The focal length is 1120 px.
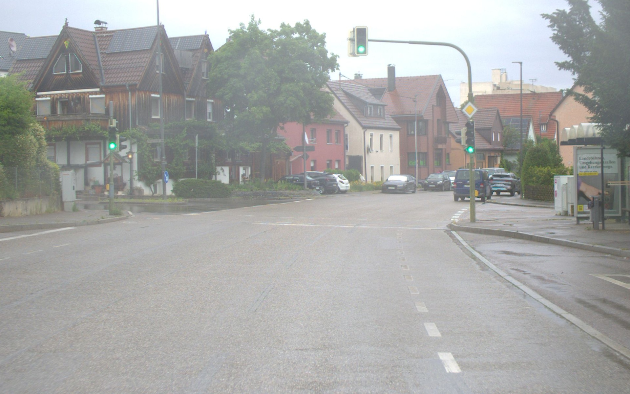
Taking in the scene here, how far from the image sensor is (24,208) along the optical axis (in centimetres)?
3565

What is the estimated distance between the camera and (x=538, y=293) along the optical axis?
15.4m

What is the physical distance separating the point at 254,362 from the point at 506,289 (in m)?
7.53

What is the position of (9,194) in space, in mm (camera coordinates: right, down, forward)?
(-9405, 41, 34779)

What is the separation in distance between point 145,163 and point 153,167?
1.63 ft

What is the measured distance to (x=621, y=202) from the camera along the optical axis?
105ft

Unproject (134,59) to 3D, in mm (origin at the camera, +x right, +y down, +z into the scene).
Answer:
(-10353, -7654, 65062)

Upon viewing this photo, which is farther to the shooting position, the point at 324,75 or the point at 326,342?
the point at 324,75

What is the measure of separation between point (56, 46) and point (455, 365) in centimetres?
6224

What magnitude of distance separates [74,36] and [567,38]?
44944 mm

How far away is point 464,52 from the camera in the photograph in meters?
37.7

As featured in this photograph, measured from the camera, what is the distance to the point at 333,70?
68220 millimetres

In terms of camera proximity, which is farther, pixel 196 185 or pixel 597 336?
pixel 196 185

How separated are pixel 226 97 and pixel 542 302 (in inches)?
2058

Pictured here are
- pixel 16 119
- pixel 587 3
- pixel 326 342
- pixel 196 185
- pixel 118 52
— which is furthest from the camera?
pixel 118 52

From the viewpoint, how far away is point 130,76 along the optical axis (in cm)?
6424

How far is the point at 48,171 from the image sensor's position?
1530 inches

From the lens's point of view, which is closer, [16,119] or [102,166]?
[16,119]

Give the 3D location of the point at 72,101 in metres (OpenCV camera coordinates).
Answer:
(-14.16, -5.34, 66.23)

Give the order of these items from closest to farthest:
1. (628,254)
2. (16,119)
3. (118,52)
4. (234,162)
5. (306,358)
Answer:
1. (306,358)
2. (628,254)
3. (16,119)
4. (118,52)
5. (234,162)

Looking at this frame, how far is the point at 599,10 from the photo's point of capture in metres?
24.6

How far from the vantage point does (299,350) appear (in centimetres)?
1020

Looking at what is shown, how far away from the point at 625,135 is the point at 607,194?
7347 mm
